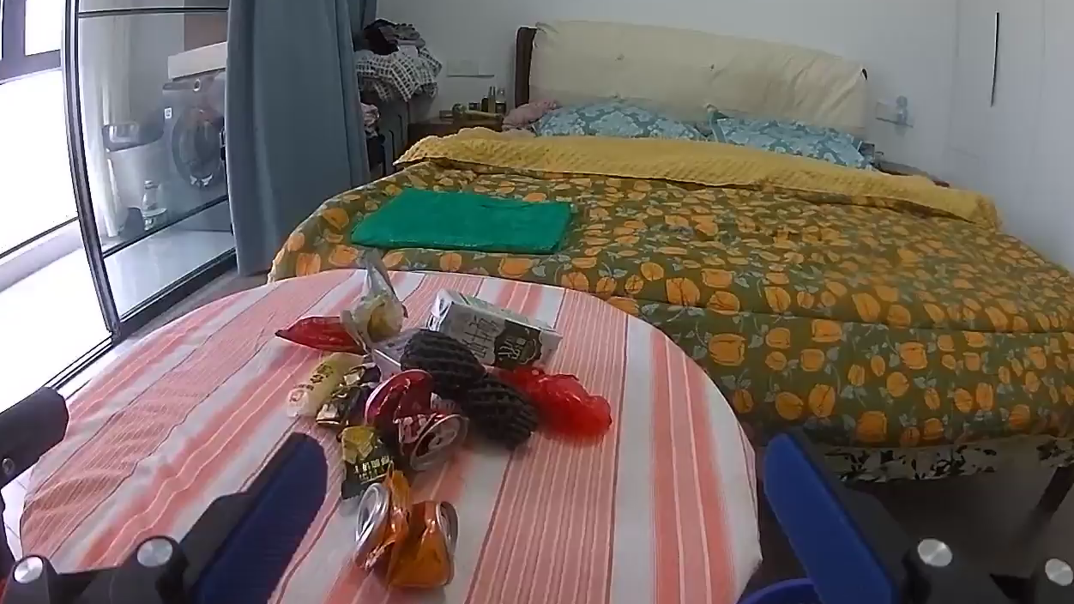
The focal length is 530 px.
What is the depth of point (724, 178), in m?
1.31
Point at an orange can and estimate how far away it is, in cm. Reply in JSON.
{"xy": [415, 537], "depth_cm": 26.9}
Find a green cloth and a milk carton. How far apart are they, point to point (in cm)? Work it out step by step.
Green cloth: pixel (465, 226), depth ≈ 87.5 cm
Milk carton: pixel (497, 334), depth ≈ 46.8 cm
Offset in the image plane ≈ 17.6 cm
Depth offset = 87.5 - 46.8 = 40.7 cm
Total distance = sqrt(offset in the image plane^2 + depth offset^2) = sqrt(17.6^2 + 40.7^2) = 44.3 cm
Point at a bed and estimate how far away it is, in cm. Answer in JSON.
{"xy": [799, 278], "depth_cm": 73.3}
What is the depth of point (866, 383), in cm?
61.6
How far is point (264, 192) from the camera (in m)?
1.77
